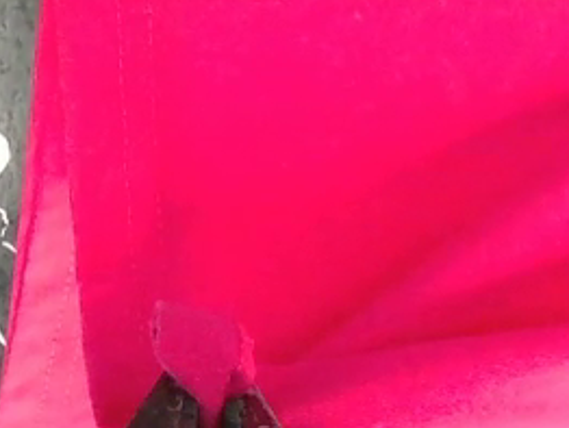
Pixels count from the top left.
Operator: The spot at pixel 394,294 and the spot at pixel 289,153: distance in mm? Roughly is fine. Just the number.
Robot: 55
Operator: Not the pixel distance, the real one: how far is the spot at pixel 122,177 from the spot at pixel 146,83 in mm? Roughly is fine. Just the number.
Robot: 25
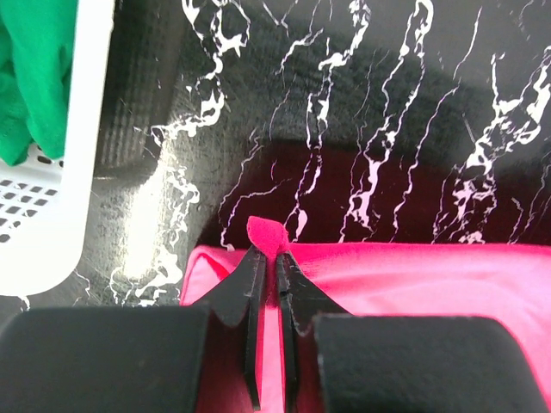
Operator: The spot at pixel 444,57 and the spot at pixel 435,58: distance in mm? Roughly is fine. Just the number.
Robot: 8
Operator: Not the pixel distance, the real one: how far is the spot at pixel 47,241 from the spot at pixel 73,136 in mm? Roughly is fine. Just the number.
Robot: 83
